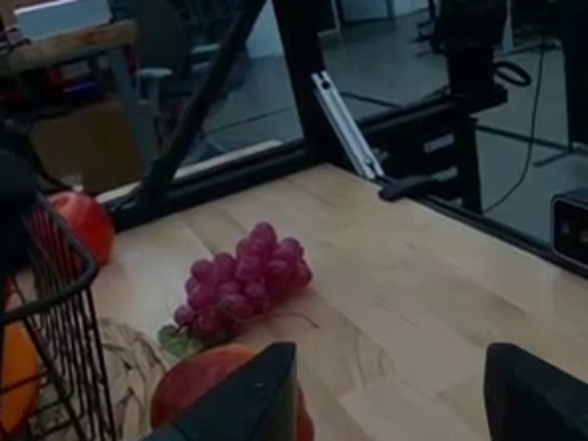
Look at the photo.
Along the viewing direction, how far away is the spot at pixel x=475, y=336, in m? 0.411 metres.
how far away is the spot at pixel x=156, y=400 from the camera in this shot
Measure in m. 0.336 metres.
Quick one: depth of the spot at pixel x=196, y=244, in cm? 67.4 centimetres.
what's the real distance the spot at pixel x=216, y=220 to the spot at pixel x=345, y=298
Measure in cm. 26.5 centimetres.
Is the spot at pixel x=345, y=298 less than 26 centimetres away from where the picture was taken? No.
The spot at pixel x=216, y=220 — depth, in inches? 28.5 inches.
